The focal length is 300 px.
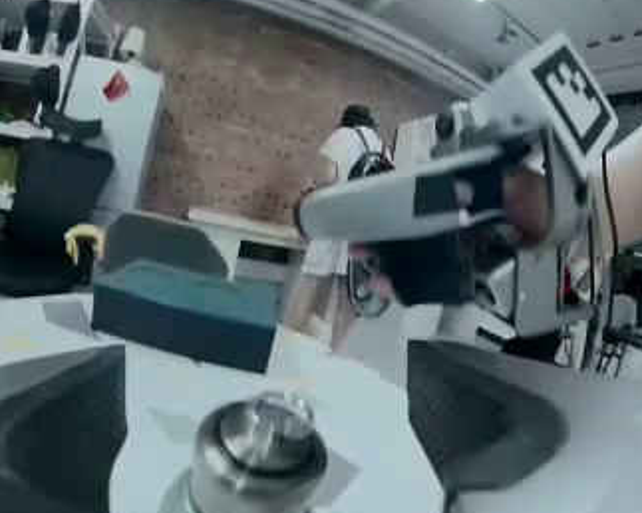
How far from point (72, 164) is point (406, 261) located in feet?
5.621

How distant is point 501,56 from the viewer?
262.5 centimetres

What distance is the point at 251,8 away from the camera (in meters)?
1.981

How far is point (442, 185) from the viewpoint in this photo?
13.7 cm

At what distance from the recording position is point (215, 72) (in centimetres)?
201.5

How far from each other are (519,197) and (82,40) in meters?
2.140

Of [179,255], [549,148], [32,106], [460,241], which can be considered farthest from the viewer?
[32,106]

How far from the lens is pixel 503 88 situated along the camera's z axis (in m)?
0.144

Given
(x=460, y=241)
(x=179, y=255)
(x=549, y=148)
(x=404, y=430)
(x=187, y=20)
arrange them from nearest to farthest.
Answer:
(x=549, y=148) < (x=460, y=241) < (x=404, y=430) < (x=179, y=255) < (x=187, y=20)

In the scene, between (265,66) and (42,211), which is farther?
(265,66)

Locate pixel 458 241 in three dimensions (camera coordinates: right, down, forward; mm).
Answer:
(92, -8, 197)

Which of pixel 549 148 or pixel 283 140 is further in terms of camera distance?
pixel 283 140

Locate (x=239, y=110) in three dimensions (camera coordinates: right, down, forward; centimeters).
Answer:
(-65.0, -118.4, 217.3)

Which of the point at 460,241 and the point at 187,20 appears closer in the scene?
the point at 460,241

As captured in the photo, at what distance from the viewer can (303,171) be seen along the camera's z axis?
8.270ft

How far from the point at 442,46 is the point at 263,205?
102.37 inches

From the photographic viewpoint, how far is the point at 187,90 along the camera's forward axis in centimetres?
196.5

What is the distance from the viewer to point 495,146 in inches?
5.75

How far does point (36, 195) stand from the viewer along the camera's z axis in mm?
1078

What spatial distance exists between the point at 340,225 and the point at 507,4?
3.188m

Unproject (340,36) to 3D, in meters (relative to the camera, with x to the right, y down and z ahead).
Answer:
(0.240, -1.989, 2.296)

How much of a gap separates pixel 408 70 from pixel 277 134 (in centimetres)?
165.3

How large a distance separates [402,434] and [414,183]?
12.52 inches
